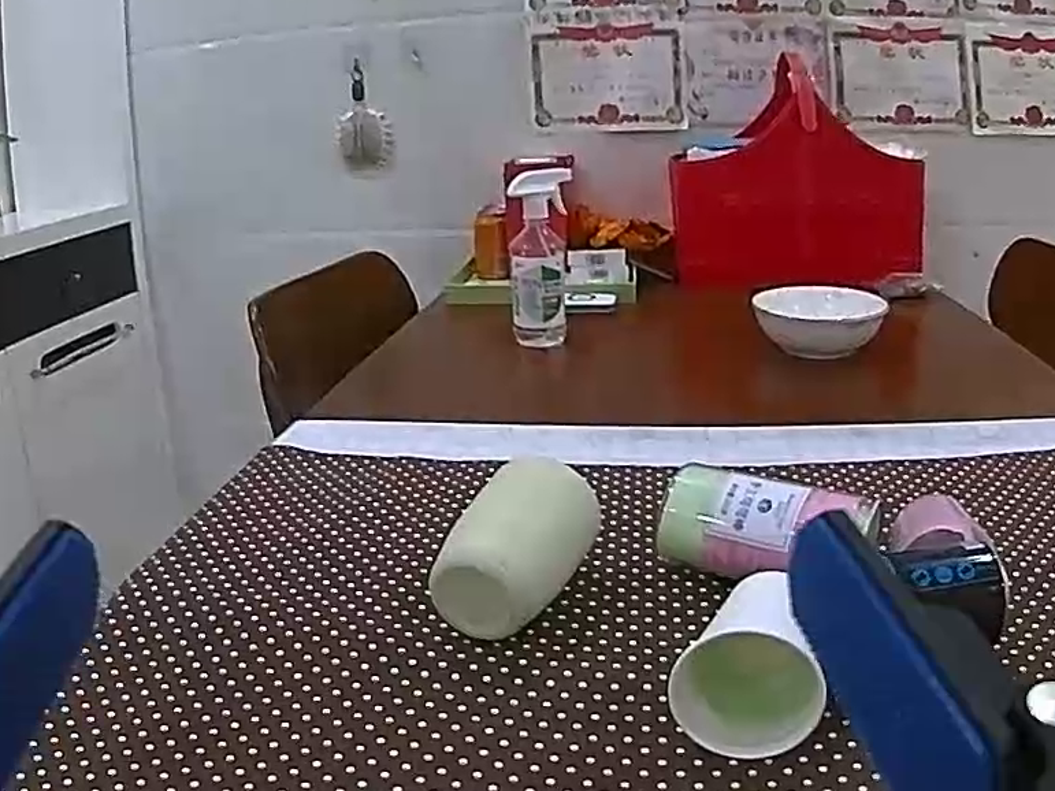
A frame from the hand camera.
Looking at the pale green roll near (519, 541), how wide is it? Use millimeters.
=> I'd say 74 millimeters.
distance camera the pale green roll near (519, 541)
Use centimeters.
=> 46.3 centimeters.
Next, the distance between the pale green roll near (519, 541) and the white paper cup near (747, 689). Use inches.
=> It comes to 6.2 inches.
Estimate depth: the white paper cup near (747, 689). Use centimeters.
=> Close to 36.0 centimeters.
